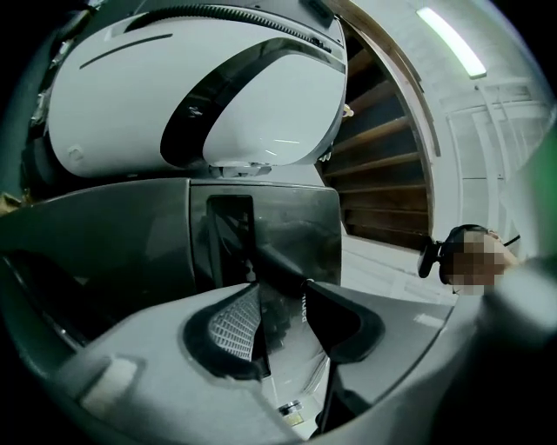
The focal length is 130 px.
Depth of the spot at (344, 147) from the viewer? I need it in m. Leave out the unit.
1.22
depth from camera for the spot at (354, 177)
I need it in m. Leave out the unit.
1.40
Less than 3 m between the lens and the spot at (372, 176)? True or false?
true
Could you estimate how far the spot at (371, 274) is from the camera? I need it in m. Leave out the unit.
1.73
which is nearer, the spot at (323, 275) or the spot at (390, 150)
spot at (323, 275)
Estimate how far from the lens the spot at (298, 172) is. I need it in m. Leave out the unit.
1.63
